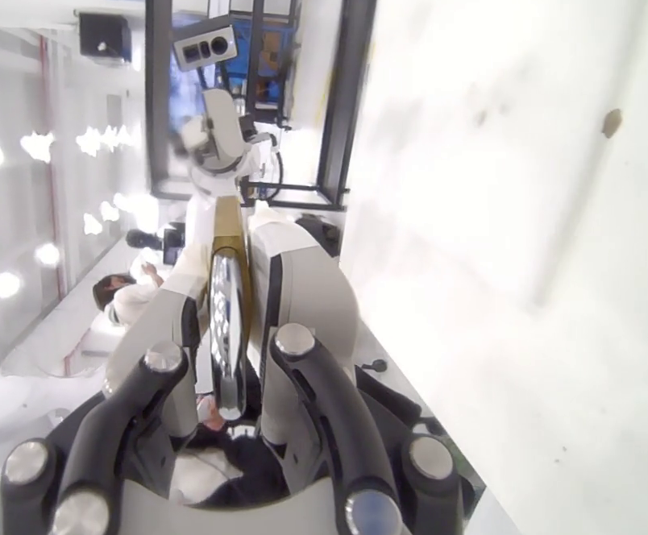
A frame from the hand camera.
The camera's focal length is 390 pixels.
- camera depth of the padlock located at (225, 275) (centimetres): 10.2
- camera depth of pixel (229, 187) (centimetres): 38.5
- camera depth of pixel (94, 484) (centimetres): 5.7
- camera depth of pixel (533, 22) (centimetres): 27.6
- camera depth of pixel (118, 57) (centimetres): 370.5
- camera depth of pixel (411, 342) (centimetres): 41.7
